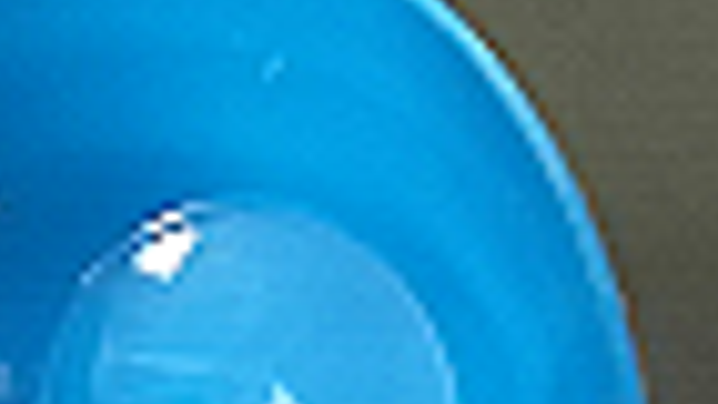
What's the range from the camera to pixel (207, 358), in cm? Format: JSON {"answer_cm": 18.7}
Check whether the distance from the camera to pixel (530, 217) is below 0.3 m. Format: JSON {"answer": true}
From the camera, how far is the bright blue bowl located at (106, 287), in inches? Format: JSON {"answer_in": 7.7}
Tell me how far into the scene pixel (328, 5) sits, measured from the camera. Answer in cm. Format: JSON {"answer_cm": 14.7}
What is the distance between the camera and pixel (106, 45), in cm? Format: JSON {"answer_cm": 17.2}
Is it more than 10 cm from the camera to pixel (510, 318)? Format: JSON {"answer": true}
